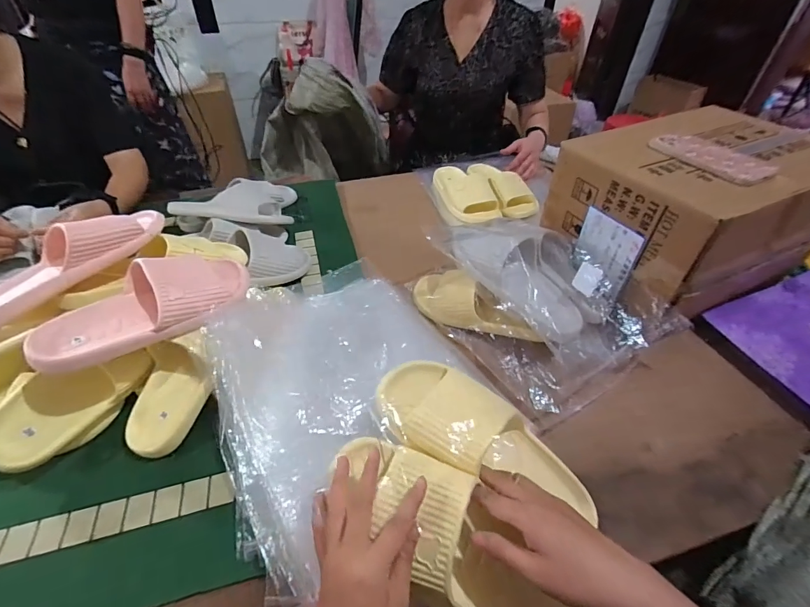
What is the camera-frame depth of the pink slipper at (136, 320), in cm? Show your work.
Edge pixels: (23, 348), (245, 268)
Physical size across the view ≈ 30.6 cm
Apparent size = √((245 − 23)² + (348 − 268)²) = 236 px
Focal length ≈ 390 px
Distance from the camera = focal length × physical size / apparent size = 390 × 30.6 / 236 = 50.6 cm
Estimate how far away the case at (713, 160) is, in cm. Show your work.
Edge pixels: (655, 137), (767, 179)
Physical size across the view ≈ 18.5 cm
Apparent size = √((767 − 655)² + (179 − 137)²) = 120 px
Distance from the camera = focal length × physical size / apparent size = 390 × 18.5 / 120 = 60.1 cm
